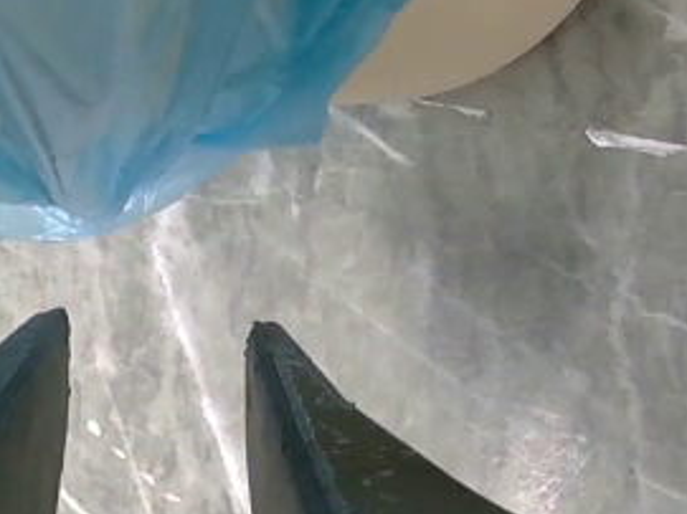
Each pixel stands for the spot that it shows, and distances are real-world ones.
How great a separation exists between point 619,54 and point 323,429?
132 mm

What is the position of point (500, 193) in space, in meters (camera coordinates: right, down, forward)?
(0.033, -0.014, 0.217)

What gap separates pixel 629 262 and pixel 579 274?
0.010 m

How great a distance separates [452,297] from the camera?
223mm

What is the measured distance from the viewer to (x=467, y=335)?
22.3 cm

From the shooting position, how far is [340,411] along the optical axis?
0.107 meters

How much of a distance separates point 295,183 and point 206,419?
2.56 inches

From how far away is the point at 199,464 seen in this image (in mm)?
253

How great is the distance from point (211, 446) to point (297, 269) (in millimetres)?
53

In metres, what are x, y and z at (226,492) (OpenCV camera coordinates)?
(-0.030, 0.059, 0.251)

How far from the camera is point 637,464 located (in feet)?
0.696

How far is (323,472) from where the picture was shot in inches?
3.51

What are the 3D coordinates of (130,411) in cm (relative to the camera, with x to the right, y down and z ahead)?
(-5.7, 4.1, 26.0)

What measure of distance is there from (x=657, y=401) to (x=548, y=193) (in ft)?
0.153

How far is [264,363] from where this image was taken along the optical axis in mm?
122

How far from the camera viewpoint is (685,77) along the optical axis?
7.90 inches

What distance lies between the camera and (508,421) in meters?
0.221

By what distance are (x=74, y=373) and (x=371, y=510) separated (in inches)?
7.90
